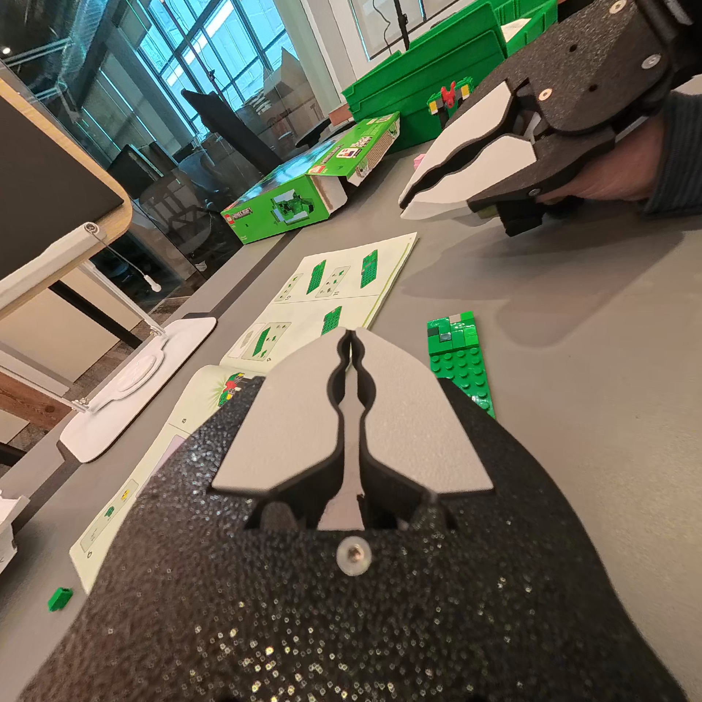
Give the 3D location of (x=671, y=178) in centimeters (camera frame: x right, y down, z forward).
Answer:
(18.8, -10.1, 17.3)

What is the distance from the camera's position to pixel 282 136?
3.717 m

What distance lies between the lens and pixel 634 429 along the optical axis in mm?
127

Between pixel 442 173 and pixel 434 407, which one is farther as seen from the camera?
pixel 442 173

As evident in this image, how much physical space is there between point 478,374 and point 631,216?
0.165 metres

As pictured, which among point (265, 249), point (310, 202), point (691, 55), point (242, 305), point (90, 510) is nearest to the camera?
point (691, 55)

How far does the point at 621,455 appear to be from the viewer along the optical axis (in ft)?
0.404

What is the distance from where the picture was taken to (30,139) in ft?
1.106

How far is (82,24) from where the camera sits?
147.33 inches

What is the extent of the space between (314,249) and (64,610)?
43.2cm

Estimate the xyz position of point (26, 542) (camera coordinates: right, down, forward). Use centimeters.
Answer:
(-30.8, 18.2, 27.9)

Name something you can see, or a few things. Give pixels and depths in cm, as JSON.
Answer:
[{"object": "grey table", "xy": [588, 418], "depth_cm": 13.7}]

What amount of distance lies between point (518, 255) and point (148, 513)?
0.873 ft

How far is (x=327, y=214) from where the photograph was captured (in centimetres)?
49.8

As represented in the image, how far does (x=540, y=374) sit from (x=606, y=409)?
0.106 feet

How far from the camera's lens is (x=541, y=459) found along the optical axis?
13.5 cm

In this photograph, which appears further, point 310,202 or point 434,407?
point 310,202

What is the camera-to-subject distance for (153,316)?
3.254 m
